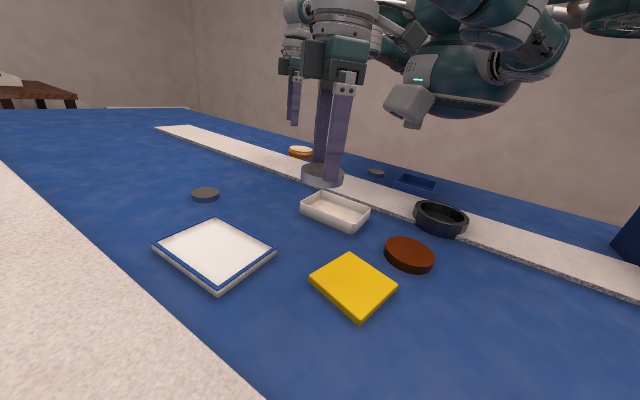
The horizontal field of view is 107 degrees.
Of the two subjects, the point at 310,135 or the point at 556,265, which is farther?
the point at 310,135

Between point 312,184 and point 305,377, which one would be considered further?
point 312,184

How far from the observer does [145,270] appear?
13.55 inches

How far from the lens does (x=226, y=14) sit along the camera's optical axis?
5036mm

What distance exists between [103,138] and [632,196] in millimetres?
4957

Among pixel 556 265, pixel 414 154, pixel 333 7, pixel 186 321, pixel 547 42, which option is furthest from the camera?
pixel 414 154

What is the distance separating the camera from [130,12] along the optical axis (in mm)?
4602

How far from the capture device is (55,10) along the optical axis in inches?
151.02

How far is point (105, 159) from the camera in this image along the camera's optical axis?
68.3 cm

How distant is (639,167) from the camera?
2.762 m

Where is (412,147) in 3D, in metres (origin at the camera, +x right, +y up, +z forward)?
(1.541, 0.874, 3.966)

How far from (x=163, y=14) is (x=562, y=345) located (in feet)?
23.824

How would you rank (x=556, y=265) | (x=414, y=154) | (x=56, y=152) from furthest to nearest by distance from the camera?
(x=414, y=154) → (x=56, y=152) → (x=556, y=265)

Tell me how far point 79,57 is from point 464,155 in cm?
675.2

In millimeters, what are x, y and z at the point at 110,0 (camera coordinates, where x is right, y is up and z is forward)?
(-3801, 3620, 4321)

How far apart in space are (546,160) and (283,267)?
13.712 feet

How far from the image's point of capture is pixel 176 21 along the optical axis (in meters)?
5.291

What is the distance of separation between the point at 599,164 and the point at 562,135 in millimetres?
534

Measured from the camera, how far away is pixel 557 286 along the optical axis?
432 mm

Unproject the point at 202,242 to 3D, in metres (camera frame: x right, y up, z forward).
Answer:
(-0.196, -0.071, 0.397)

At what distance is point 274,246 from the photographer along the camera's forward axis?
402 millimetres

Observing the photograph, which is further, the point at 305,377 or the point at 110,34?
the point at 110,34

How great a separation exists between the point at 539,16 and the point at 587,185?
13.672 feet
